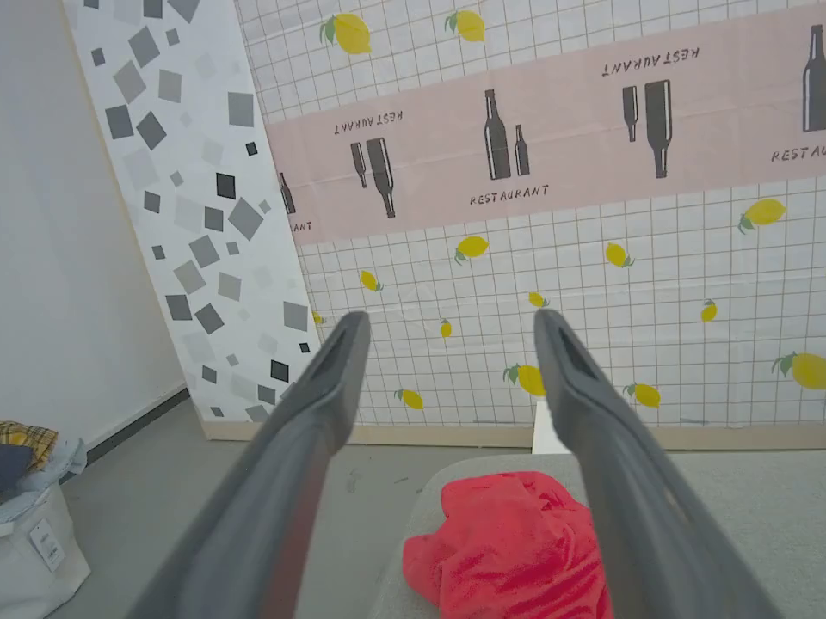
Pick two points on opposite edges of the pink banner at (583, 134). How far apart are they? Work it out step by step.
Actual span ~ 29.4 cm
Edge pixels: (570, 53), (595, 203)
Span in pixels = sqrt((595 - 570)**2 + (203 - 53)**2) = 152 px
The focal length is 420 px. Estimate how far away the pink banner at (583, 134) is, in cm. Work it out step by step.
Distance from the camera = focal length * actual span / span in pixels = 420 * 29.4 / 152 = 81.2 cm
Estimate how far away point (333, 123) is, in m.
0.949
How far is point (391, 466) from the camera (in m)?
1.136
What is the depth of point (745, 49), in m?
0.728
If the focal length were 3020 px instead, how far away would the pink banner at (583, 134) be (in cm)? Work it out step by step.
Distance from the camera = focal length * actual span / span in pixels = 3020 * 29.4 / 152 = 584.1 cm
